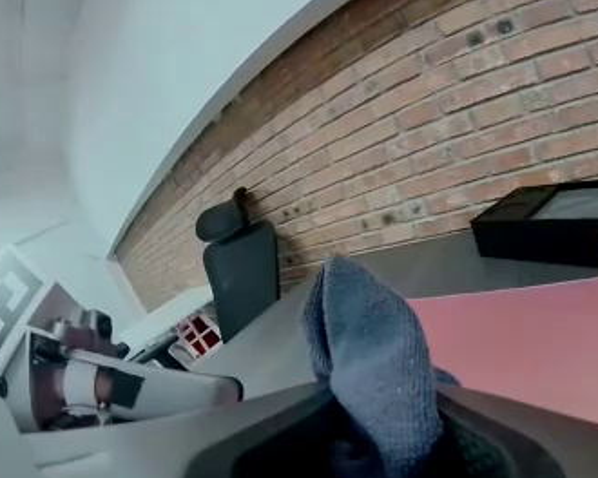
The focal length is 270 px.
Q1. what depth is point <531, 397> at
A1. 17.0 centimeters

Q2. what's the real distance point <468, 171> to point <461, 100>
A2. 17.3 centimeters

Q3. I want the one farther from the camera, point <153, 189> or point <468, 171>.
A3. point <153, 189>

Q4. how far apart point <531, 397> and point <153, 189>
A4. 200.3 centimeters

Q5. Tell me if point <461, 100> is nearer to the camera than 100 centimeters.
A5. yes

Q6. Let me know whether point <198, 91> is farther from the camera than 170 centimeters.
A6. no

